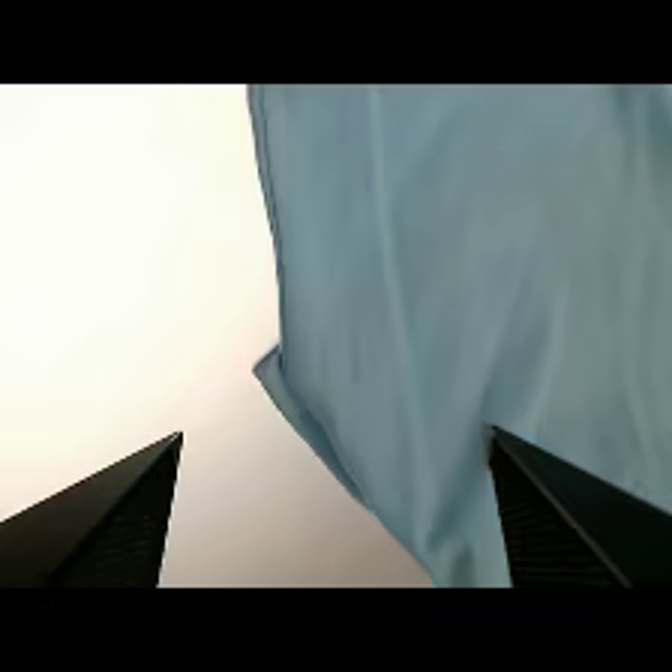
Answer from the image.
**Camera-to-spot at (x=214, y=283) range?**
roughly 29.3 cm

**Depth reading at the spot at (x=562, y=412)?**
roughly 36.3 cm

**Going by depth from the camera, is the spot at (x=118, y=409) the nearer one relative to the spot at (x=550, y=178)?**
yes

